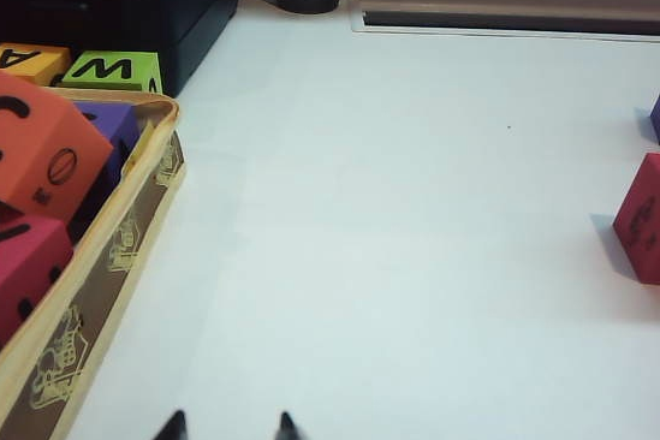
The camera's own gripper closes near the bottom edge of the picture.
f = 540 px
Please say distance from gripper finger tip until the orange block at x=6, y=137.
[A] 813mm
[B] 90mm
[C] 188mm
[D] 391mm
[C]
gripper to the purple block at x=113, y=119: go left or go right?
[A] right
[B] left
[B]
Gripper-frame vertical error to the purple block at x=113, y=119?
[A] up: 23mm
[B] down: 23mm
[B]
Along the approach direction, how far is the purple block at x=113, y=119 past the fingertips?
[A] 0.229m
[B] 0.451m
[A]
